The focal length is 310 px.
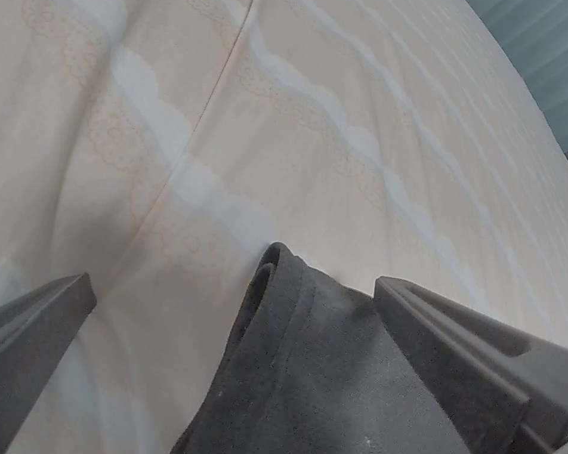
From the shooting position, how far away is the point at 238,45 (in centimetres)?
12.4

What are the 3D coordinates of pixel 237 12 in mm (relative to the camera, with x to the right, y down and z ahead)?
(-21, -107, 129)

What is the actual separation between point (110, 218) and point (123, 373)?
0.139 ft

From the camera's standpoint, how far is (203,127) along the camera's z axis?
10.4 cm

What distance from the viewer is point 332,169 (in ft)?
0.46

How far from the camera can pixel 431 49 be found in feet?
0.95

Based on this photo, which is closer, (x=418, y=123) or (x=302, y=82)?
(x=302, y=82)

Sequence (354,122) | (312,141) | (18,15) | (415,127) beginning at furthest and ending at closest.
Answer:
(415,127), (354,122), (312,141), (18,15)

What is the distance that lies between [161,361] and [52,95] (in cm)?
8.5

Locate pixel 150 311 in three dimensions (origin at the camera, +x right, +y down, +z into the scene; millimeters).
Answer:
(-36, 25, 82)

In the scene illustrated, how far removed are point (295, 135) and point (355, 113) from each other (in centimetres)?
5.2

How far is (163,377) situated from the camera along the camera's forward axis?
8.1 cm

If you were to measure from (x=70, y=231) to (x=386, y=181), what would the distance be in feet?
0.47

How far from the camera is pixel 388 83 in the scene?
0.646 feet

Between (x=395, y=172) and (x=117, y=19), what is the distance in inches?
6.22

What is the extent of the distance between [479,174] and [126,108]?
28.4cm

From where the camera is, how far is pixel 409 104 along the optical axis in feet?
0.68

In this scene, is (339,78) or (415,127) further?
(415,127)

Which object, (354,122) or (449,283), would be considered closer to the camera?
(354,122)

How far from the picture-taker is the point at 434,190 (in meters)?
0.19

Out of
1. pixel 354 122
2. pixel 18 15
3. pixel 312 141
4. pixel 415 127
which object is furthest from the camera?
pixel 415 127

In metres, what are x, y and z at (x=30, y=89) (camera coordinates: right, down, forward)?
(-0.076, -0.037, 0.067)

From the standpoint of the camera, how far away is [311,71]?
0.491ft
